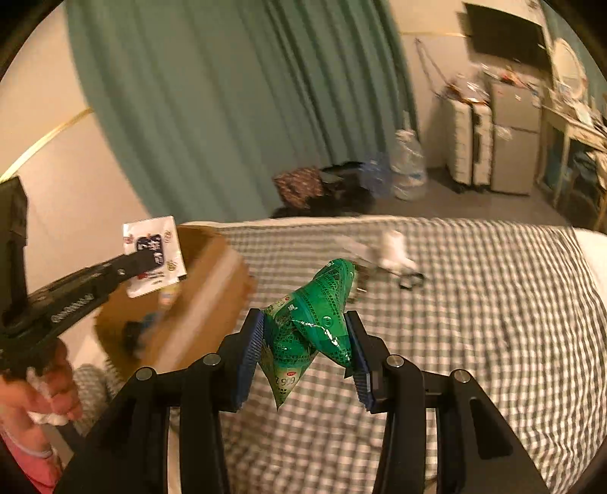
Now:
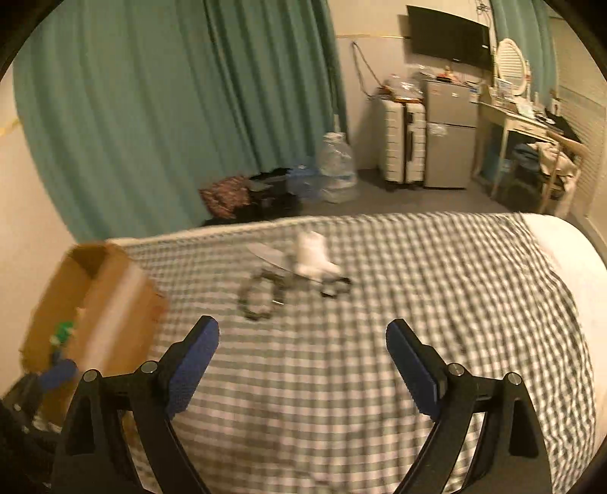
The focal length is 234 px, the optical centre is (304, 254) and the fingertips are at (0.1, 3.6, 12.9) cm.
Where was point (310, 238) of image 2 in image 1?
[392, 236]
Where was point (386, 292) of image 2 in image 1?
[452, 289]
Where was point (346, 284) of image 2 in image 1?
[420, 279]
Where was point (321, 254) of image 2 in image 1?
[401, 251]
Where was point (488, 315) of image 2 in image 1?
[533, 321]
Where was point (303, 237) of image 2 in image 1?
[386, 235]
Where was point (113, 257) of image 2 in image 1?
[212, 238]
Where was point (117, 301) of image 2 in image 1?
[215, 277]
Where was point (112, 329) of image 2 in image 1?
[209, 300]
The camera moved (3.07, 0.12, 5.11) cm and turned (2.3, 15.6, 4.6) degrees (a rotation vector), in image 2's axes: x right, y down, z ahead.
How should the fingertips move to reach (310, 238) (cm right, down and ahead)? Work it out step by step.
Same point in image 1: (392, 236)
Lens distortion: too large to triangulate
Depth by eye ≈ 31.7 cm
Right of the camera = (x - centre x) × depth / focal length = (310 - 304) × 31.7 / 234 = 0.8 cm
Down from the camera = (y - centre y) × depth / focal length = (238 - 254) × 31.7 / 234 = -2.2 cm
From the fingertips = (right, down, depth) - fingertips = (0.8, -2.2, 31.7) - (0.1, 3.6, 12.9) = (0.7, -5.8, 18.8) cm
If I closed now, would that point be between the fingertips? no
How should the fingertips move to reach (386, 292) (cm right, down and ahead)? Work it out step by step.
Same point in image 1: (452, 289)
Lens distortion: too large to triangulate
Depth by eye ≈ 28.9 cm
Right of the camera ≈ 10.7 cm
Down from the camera ≈ 5.0 cm
From the fingertips = (right, down, depth) - fingertips = (10.7, 5.0, 28.9) - (0.1, 3.6, 12.9) = (10.6, 1.4, 16.0) cm
If I closed now, would that point be between the fingertips? no
